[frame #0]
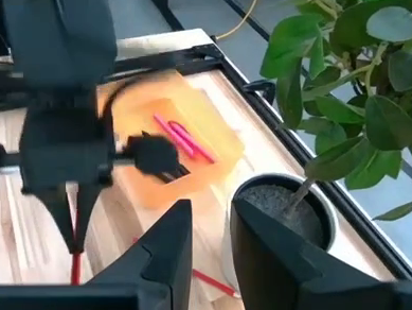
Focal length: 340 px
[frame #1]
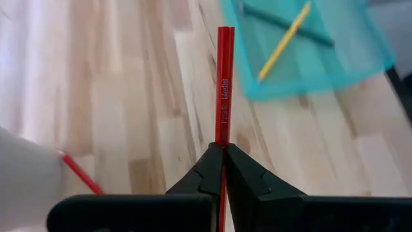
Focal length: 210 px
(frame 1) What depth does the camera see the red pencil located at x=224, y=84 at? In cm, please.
9.7 centimetres.
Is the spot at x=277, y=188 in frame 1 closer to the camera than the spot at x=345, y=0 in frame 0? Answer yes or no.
Yes.
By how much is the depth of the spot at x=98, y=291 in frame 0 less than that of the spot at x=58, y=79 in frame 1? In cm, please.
27.0 centimetres.
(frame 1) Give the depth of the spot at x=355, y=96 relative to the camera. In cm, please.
31.2 centimetres.
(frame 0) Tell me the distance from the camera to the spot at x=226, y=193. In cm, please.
59.6 centimetres.
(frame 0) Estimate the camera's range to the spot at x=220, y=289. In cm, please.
48.4 centimetres.
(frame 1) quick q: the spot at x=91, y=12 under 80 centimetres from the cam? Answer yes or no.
Yes.
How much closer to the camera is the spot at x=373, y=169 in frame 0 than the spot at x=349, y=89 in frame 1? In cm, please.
9.3 centimetres.
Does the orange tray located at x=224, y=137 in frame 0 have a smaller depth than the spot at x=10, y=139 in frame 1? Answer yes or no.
No.
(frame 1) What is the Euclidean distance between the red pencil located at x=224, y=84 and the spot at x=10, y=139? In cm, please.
21.3 centimetres.
